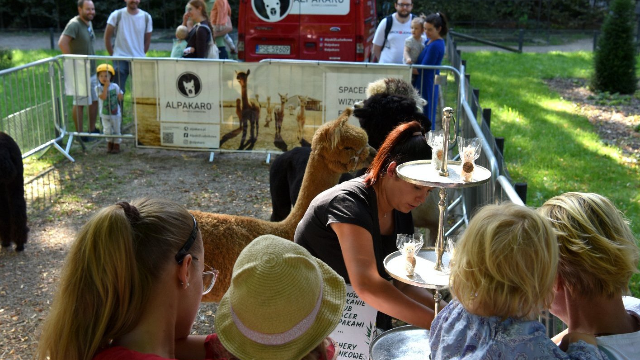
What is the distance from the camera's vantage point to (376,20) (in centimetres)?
1354

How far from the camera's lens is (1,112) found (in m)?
8.03

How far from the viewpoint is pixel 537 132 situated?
1029 centimetres

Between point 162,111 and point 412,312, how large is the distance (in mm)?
6912

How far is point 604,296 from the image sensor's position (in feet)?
6.13

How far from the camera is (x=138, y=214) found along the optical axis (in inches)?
67.4

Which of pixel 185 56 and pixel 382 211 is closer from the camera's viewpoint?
pixel 382 211

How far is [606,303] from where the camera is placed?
6.14ft

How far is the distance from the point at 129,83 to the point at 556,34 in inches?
693

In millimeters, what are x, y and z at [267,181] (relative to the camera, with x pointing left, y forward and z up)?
(654, 8284, -14)

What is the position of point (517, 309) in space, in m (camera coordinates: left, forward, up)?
(-0.52, 1.76, -0.34)

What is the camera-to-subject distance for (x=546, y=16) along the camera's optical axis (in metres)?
27.5

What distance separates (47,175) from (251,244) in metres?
7.39

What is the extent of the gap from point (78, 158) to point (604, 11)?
2336 cm

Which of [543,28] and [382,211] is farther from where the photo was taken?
[543,28]

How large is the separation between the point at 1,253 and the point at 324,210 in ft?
14.1

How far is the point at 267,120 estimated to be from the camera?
8781 mm

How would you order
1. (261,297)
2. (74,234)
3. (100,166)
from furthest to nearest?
(100,166) → (74,234) → (261,297)

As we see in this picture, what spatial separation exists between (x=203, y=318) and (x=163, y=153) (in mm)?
4969

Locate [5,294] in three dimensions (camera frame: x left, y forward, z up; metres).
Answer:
(2.50, 5.23, -0.91)

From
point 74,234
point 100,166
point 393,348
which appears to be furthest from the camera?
point 100,166

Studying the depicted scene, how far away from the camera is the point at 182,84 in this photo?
347 inches

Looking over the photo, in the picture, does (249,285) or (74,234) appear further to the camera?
(74,234)
